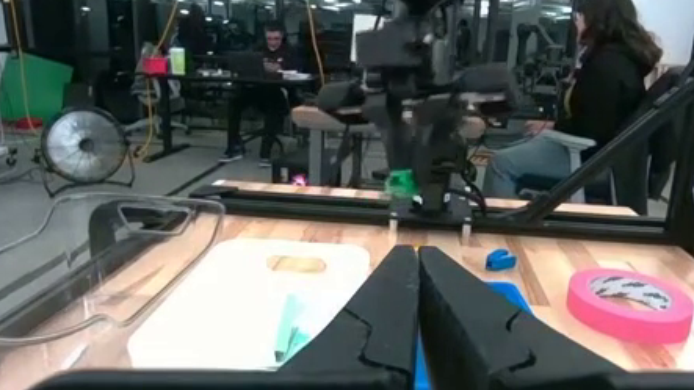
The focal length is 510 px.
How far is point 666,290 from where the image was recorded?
53.5 cm

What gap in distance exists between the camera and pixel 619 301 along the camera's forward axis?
508 millimetres

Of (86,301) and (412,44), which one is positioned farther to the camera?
(86,301)

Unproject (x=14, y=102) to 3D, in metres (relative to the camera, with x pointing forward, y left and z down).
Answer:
(4.533, 2.908, -0.814)

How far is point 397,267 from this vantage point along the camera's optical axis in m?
0.092

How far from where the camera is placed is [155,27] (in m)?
4.587

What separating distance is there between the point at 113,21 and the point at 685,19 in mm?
4660

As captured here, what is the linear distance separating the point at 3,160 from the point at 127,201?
159.69 inches

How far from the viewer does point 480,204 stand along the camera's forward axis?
0.771 meters

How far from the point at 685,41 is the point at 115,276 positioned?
13.528 ft

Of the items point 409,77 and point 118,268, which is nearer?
point 409,77

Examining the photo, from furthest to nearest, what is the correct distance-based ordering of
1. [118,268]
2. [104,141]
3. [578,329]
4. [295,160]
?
[104,141] → [295,160] → [118,268] → [578,329]

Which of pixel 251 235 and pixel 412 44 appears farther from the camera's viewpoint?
pixel 251 235

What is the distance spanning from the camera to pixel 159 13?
4.553 metres

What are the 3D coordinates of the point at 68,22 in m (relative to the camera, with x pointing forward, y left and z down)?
(4.629, 2.516, -1.560)

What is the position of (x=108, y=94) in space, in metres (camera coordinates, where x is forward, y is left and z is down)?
(4.738, 2.189, -0.927)

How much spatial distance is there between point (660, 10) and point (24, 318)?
4208 millimetres

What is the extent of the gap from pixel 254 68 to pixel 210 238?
3118 mm

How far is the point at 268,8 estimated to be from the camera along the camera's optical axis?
4.417 meters

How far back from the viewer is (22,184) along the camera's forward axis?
12.889 feet

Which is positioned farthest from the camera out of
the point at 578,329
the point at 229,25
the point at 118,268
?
the point at 229,25

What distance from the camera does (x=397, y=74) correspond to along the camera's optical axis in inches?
17.56

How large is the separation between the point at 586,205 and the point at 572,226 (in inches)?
4.40
